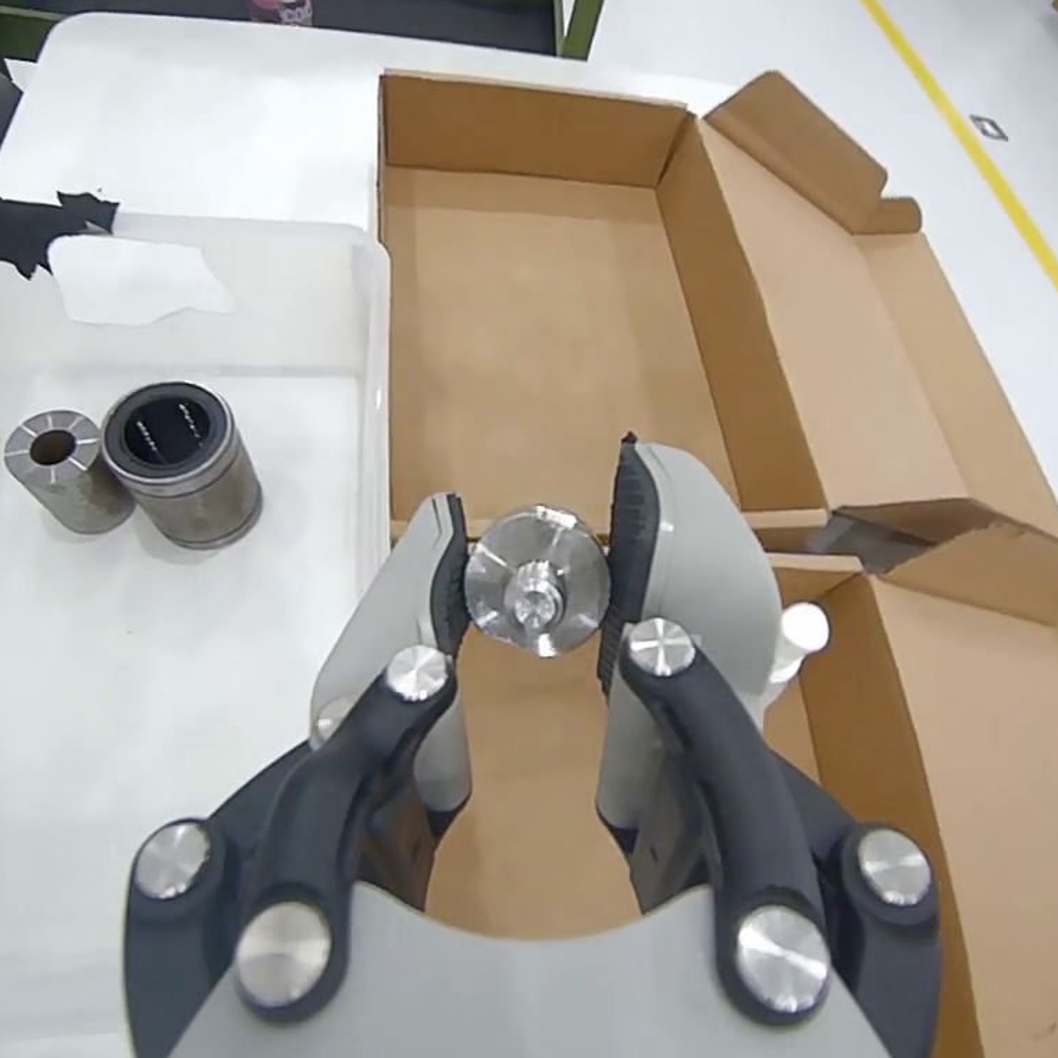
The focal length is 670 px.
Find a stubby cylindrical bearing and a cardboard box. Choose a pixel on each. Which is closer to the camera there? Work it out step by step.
Stubby cylindrical bearing: at (156, 441), depth ≈ 30.1 cm
Cardboard box: at (725, 288), depth ≈ 41.8 cm
Comparison: 30.1 < 41.8
Closer to the camera: stubby cylindrical bearing
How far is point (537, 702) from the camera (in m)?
0.323
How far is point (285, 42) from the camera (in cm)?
51.2
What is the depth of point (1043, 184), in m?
2.020
